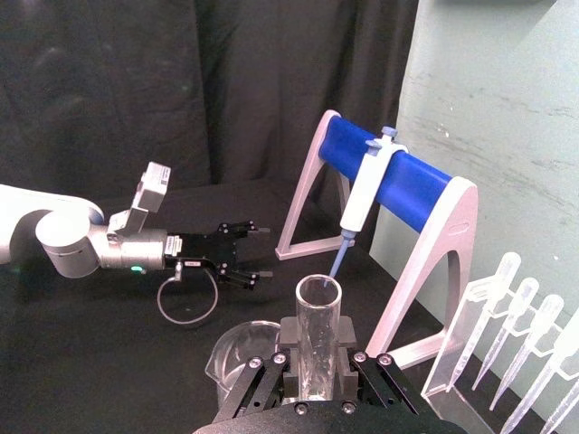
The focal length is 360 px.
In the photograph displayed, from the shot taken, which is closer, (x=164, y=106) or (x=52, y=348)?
(x=52, y=348)

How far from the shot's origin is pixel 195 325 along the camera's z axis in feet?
1.712

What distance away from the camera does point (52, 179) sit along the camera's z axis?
0.781 metres

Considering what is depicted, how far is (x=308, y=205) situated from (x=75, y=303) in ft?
1.686

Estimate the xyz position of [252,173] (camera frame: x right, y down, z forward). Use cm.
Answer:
(-9.7, -12.0, 95.7)

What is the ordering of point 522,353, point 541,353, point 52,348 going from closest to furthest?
point 541,353
point 522,353
point 52,348

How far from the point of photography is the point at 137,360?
46.5 cm

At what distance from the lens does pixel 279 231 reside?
2.475 feet

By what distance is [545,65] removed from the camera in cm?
61.2

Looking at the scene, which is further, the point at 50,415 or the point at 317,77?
the point at 317,77

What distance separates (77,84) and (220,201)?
1.227 ft

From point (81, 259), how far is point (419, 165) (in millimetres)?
434

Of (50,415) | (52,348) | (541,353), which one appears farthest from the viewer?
(52,348)

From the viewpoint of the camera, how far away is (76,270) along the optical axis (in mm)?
464

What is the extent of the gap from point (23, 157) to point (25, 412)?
0.549 metres

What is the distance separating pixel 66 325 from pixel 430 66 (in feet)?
2.909

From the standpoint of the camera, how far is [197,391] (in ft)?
1.425

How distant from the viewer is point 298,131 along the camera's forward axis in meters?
0.921

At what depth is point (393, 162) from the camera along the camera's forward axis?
1.432ft

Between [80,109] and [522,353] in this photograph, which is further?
[80,109]

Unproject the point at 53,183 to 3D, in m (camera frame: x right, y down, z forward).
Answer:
(-0.523, -0.075, 0.786)

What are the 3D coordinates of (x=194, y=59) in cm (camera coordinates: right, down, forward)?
(-19.9, -33.3, 74.4)

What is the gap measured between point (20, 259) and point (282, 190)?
0.568 m
